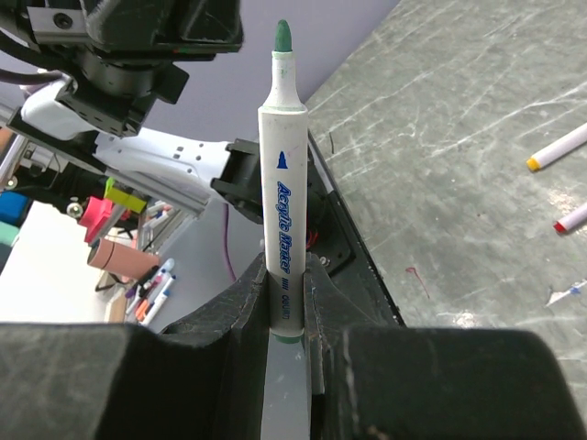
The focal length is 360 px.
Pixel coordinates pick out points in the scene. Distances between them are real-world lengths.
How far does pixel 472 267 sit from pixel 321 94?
0.425 m

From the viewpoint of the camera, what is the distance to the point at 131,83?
0.738ft

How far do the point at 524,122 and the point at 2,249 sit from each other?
2841 millimetres

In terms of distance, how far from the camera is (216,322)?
7.9 cm

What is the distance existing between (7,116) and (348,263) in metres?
0.573

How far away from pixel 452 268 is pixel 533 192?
0.315ft

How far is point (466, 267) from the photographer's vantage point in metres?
0.328

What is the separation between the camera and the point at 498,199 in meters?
0.332

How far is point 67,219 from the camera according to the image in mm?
2586

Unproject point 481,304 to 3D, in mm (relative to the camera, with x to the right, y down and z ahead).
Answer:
(154, 74, 305)

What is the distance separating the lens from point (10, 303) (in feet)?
6.598

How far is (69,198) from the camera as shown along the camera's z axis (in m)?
1.260

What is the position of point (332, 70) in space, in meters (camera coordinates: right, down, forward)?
(0.060, -0.276, 0.668)

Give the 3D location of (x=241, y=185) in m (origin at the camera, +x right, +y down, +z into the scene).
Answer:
(-0.064, -0.036, 0.395)

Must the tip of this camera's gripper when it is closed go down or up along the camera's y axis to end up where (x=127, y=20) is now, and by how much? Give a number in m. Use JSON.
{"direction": "up", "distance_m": 0.086}

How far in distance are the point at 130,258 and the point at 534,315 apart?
744 mm

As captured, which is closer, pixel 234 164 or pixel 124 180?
pixel 234 164

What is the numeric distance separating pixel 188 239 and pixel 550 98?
2.175 ft

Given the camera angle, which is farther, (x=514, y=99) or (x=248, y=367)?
(x=514, y=99)

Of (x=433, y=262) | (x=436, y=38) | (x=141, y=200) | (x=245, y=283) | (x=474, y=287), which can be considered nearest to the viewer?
(x=245, y=283)

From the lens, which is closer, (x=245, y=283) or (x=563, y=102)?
(x=245, y=283)

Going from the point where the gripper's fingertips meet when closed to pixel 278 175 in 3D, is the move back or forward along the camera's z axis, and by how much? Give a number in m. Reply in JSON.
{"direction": "back", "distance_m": 0.045}

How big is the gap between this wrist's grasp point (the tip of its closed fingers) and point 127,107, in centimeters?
18.9

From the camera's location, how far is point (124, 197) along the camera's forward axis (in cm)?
103.5

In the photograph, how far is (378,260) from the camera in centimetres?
40.1

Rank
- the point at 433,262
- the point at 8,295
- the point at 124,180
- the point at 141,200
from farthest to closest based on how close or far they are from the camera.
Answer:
the point at 8,295, the point at 141,200, the point at 124,180, the point at 433,262

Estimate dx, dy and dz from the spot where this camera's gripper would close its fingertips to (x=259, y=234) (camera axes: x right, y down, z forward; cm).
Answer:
(-6.1, 0.8, 43.3)
